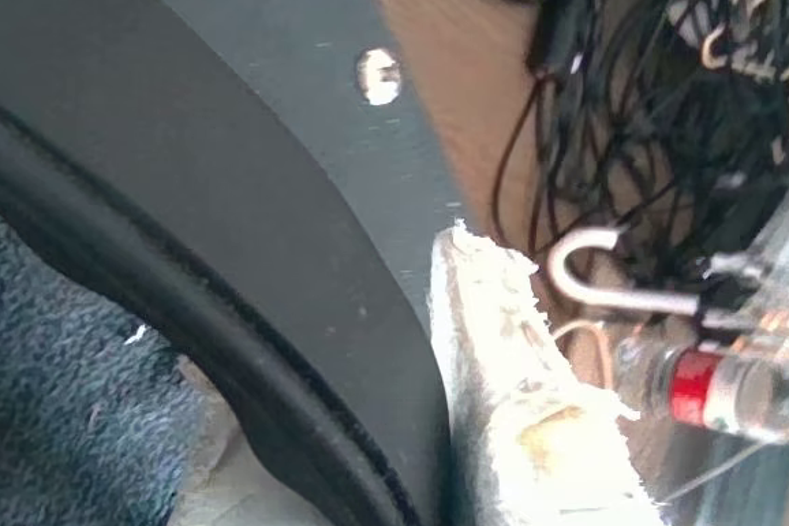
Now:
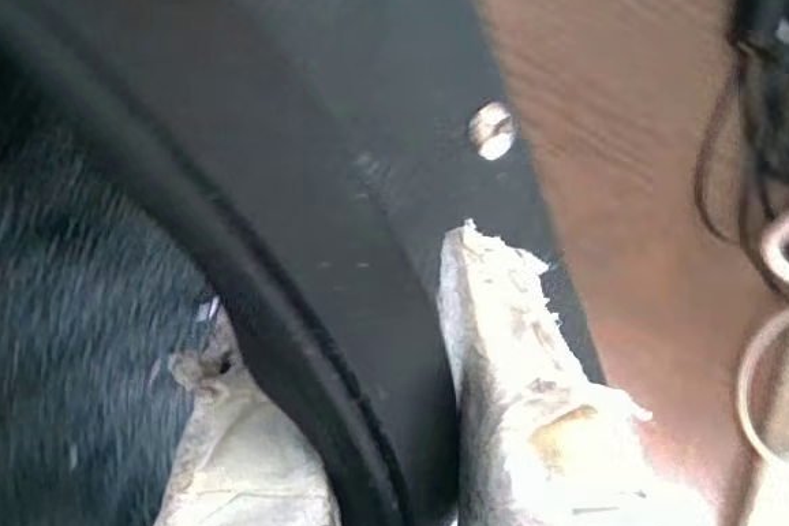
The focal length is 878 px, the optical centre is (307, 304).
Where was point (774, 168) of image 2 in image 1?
[561, 189]
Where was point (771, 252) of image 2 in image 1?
[556, 266]
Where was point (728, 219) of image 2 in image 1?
[519, 233]
